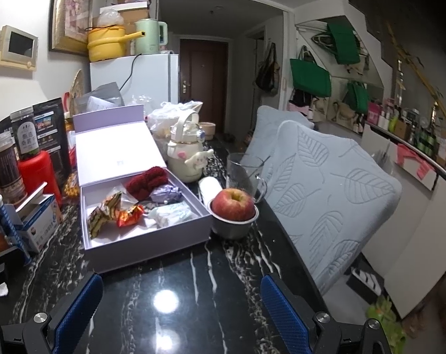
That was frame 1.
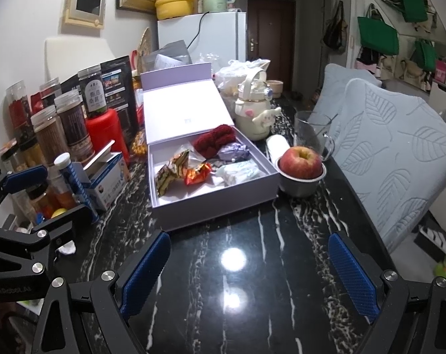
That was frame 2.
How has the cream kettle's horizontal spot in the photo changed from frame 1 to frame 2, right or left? right
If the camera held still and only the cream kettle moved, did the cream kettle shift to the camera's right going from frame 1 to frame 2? yes
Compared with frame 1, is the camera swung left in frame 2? yes
